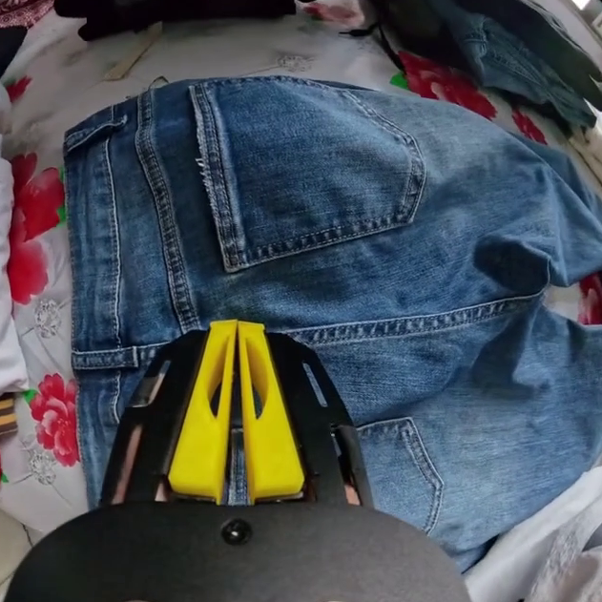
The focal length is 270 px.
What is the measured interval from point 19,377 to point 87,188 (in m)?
0.174

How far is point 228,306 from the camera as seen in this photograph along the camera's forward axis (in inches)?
6.60

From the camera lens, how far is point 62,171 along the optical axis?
0.173 meters

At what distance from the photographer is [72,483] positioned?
0.137 meters

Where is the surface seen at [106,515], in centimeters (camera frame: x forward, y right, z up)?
(3.5, -3.9, -4.6)

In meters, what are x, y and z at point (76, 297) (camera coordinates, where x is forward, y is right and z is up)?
(0.161, -0.174, 0.007)

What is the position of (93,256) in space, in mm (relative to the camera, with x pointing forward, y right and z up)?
(164, -156, 39)

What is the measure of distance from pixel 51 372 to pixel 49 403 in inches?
1.11

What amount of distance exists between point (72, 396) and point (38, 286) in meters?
0.104

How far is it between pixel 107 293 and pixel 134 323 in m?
0.034

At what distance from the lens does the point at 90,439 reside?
148 millimetres

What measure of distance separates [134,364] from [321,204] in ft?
0.551

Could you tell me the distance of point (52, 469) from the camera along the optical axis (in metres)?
0.135

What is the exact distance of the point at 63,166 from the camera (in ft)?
0.570

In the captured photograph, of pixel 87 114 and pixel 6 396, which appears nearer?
pixel 6 396

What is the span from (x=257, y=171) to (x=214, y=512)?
175 millimetres

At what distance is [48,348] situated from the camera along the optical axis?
15.5 cm

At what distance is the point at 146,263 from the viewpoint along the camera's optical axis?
16.5cm

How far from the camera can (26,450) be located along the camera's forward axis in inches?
5.18
